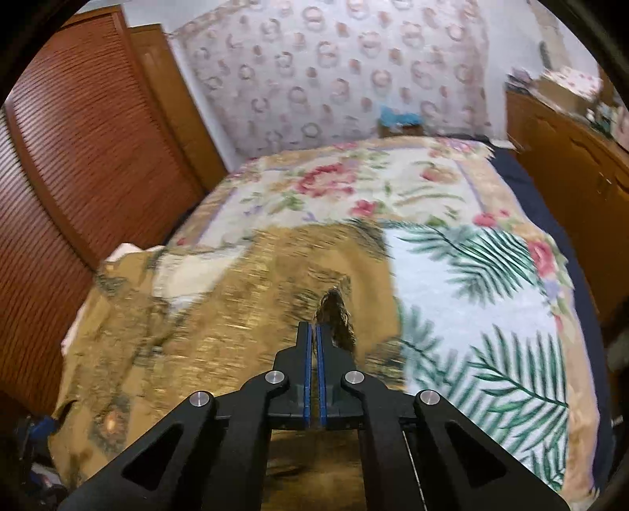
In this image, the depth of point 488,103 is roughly 114 centimetres.
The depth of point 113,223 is 73 centimetres.
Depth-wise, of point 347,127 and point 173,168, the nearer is point 173,168.
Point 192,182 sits 116 centimetres from the camera.
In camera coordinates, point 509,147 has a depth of 126 centimetres.
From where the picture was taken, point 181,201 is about 110 centimetres away.
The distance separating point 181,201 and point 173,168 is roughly 18 centimetres.
